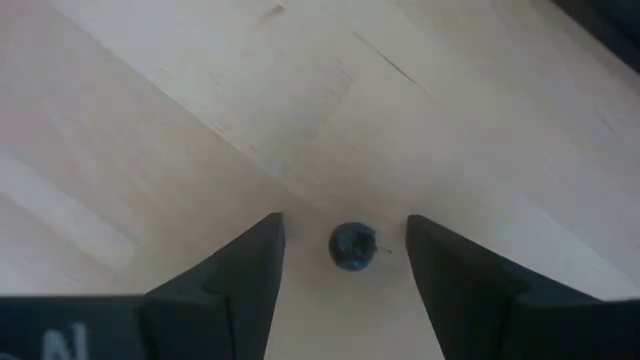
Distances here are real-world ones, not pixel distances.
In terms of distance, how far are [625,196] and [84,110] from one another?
15.1 centimetres

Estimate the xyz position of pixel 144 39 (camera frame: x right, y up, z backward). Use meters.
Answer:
(-0.047, 0.038, -0.087)

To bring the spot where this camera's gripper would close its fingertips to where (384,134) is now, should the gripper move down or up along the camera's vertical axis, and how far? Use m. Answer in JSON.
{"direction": "up", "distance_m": 0.031}

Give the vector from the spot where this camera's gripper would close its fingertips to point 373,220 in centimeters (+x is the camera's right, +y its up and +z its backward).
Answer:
(0.5, 0.7, 1.9)

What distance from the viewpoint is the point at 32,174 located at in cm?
9.1

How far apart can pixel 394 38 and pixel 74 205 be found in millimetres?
100

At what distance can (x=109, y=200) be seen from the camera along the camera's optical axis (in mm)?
91

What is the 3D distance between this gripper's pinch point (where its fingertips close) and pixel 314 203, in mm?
25

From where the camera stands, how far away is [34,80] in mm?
88

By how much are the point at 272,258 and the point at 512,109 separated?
75 millimetres

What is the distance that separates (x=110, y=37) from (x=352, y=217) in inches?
3.22

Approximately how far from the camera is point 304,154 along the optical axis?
8.9cm

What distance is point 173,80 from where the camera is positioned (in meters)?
0.088

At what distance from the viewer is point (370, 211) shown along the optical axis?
90 millimetres

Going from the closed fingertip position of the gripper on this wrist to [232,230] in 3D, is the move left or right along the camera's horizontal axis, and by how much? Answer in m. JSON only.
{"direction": "left", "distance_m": 0.035}

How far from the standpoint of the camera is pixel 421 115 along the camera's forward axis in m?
0.087

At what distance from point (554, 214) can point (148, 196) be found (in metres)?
0.114

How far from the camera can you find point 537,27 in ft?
0.277

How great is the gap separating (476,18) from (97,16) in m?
0.101

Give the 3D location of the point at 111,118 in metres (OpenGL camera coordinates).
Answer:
(-0.057, 0.017, -0.089)

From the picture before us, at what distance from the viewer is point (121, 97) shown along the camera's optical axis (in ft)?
0.289

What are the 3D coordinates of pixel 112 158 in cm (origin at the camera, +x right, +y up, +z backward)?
(-5.8, 0.6, -9.0)
